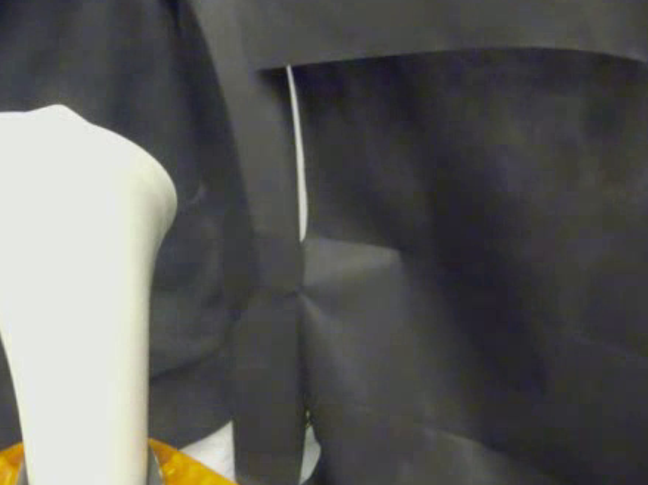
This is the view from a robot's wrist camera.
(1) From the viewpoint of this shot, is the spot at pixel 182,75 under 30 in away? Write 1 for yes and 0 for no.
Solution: 1
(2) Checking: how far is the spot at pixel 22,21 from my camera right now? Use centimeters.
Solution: Roughly 24.7 cm
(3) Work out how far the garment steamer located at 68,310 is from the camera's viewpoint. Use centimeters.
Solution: Roughly 10.8 cm
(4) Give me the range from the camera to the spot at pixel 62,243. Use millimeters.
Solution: Roughly 112 mm
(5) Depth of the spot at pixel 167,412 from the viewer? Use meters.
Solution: Roughly 0.378 m
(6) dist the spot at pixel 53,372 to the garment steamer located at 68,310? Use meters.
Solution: Roughly 0.019 m
